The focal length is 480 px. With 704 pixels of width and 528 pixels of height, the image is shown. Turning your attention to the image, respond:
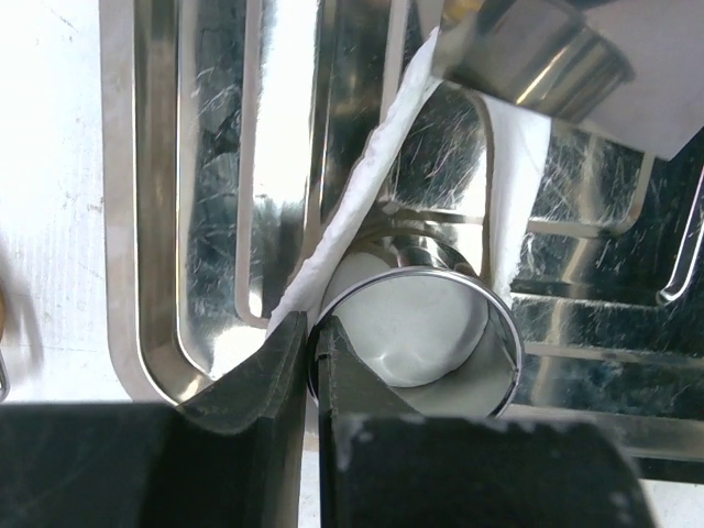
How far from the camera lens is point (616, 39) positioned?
14.9cm

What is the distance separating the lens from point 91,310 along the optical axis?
168mm

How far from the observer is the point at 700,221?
0.167 m

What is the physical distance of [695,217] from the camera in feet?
0.547

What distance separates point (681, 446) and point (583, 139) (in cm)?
12.3

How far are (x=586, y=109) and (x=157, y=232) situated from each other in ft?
0.486

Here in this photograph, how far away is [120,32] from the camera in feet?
0.479

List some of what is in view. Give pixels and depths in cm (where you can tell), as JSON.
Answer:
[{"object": "flat grey blade", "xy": [688, 77], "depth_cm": 15.4}, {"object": "thin white wrapper sheet", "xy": [352, 198], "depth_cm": 15.4}, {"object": "metal ring", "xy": [512, 341]}, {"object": "shiny metal collar", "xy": [528, 50], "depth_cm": 14.9}]

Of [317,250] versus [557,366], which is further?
[557,366]

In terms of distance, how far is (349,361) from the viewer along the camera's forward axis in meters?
0.102

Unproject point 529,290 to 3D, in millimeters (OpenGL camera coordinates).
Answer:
(63, -10, -172)

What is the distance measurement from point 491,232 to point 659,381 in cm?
9.0

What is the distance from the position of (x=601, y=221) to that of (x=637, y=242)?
15mm

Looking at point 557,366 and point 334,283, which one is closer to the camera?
point 334,283

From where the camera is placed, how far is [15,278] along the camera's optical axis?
164 millimetres

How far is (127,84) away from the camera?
15.0 cm

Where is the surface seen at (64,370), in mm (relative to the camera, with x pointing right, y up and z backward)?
(-109, -40, -173)
